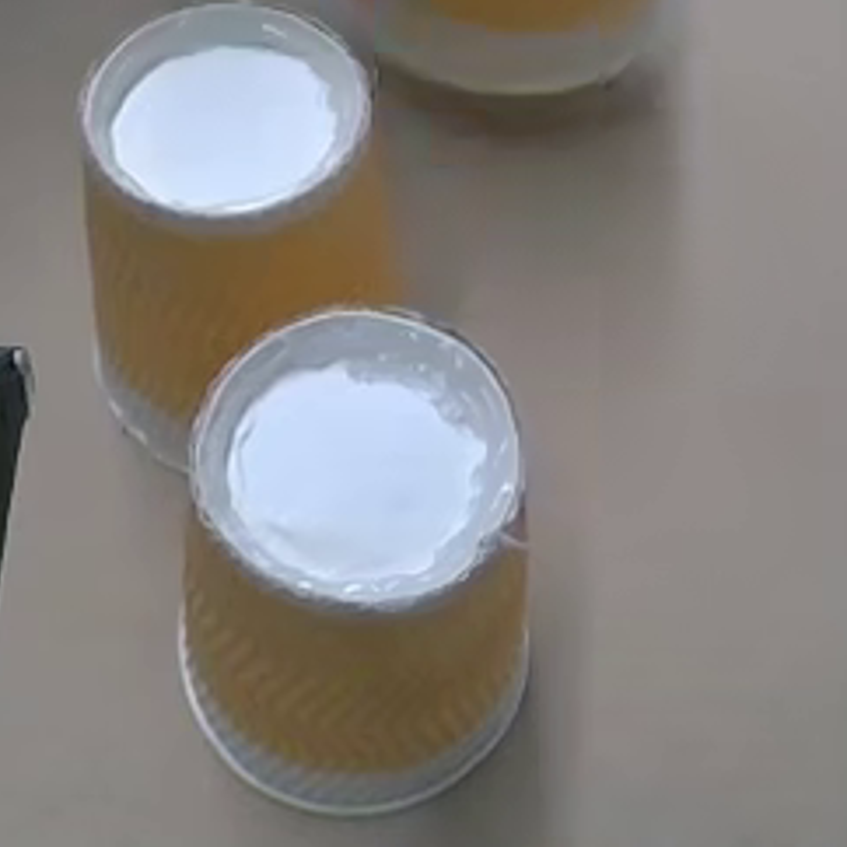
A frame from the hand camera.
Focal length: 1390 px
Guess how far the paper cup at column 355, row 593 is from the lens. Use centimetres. 20 cm.
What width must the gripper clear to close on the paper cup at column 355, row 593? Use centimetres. 5 cm.
